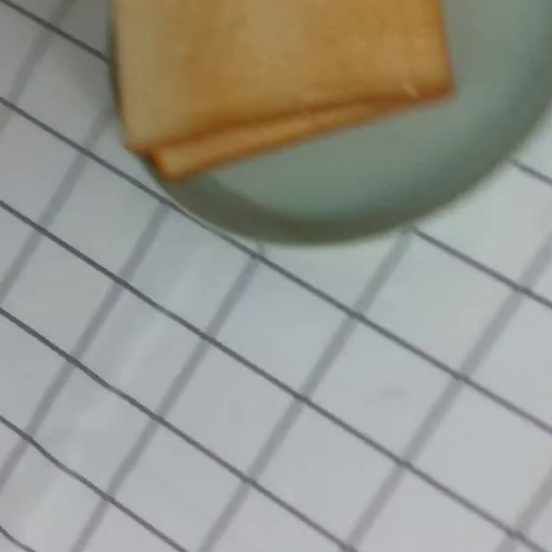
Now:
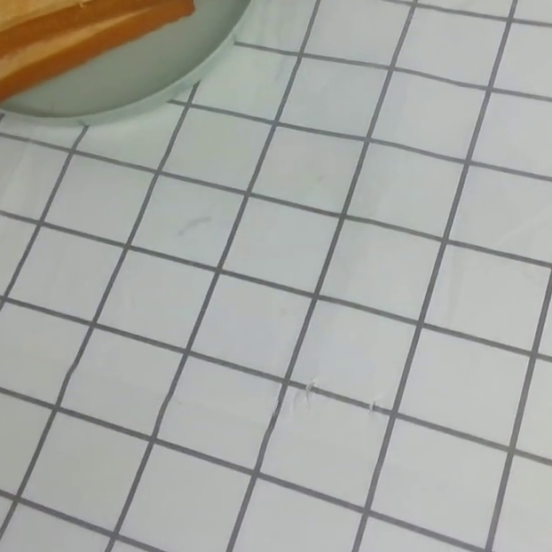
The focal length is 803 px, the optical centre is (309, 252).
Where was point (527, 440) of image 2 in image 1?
out of view
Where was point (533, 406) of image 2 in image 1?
out of view
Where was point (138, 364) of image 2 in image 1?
[291, 544]
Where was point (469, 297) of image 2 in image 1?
out of view
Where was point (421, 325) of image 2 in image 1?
out of view
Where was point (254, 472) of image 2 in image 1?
out of view
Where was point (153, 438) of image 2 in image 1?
out of view
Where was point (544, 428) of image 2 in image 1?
out of view
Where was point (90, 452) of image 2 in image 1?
out of view
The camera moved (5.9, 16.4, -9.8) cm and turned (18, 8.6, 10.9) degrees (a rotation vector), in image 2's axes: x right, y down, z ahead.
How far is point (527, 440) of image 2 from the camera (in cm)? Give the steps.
In image 1: out of view, so can't triangulate
Depth by eye ≈ 32.3 cm
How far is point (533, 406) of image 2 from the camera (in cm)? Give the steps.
In image 1: out of view, so can't triangulate
Depth by eye ≈ 32.7 cm
